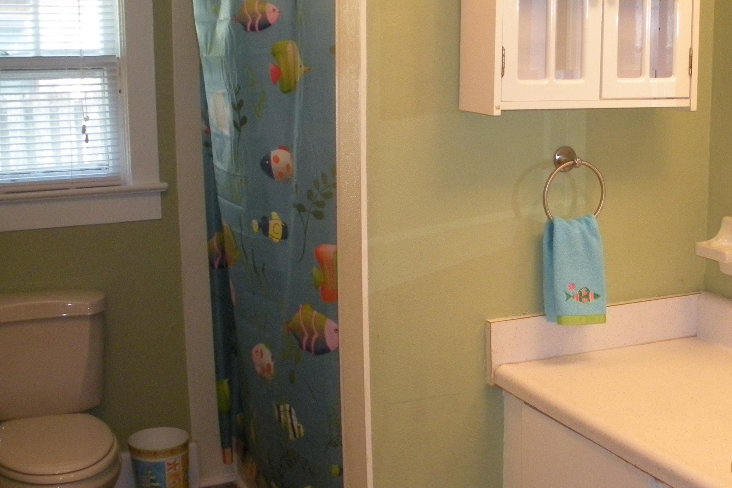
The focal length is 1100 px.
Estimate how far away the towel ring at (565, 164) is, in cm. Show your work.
Edges: (557, 149), (596, 217)
True size ≈ 16.7 cm
Size in the image = √((596 - 557)² + (217 - 149)²) = 78 px
Distance from the camera = focal length · true size / size in the image = 1100 · 16.7 / 78 = 235.5 cm
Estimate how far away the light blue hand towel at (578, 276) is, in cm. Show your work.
Edges: (570, 218), (576, 324)
True size ≈ 22.7 cm
Size in the image = √((576 - 570)² + (324 - 218)²) = 106 px
Distance from the camera = focal length · true size / size in the image = 1100 · 22.7 / 106 = 235.6 cm
